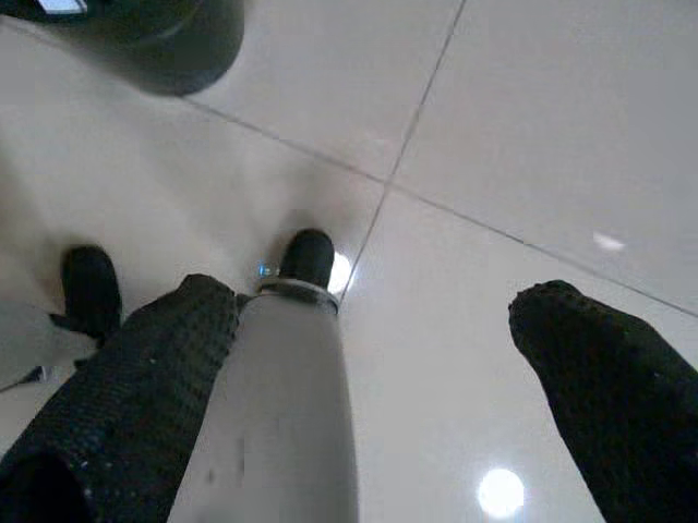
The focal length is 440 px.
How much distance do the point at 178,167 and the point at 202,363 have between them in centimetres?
57.3

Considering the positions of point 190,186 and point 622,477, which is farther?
point 190,186

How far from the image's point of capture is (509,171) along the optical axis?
0.604 metres

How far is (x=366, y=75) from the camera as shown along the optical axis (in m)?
0.592

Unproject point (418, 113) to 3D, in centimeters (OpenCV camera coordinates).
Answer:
(9.7, -19.6, 59.7)

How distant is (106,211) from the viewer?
59.5 cm

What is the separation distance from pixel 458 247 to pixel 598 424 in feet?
1.812

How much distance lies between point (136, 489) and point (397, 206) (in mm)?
565

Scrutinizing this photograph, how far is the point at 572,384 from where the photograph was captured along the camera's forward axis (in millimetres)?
79

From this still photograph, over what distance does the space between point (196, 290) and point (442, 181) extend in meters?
0.552

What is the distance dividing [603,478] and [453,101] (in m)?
0.591

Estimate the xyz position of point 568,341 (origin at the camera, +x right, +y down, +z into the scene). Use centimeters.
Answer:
(4.1, 1.6, 8.2)

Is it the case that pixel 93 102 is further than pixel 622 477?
Yes

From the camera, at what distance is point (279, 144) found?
60.0 centimetres

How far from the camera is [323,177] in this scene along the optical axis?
0.604 m

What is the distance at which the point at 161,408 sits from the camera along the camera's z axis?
0.067 meters

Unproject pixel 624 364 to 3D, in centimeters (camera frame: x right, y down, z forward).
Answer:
(4.3, 1.7, 6.8)

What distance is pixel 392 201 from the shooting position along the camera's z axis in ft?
1.992

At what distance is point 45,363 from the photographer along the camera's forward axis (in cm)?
46.6

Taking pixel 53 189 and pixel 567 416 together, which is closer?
pixel 567 416

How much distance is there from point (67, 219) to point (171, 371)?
24.88 inches
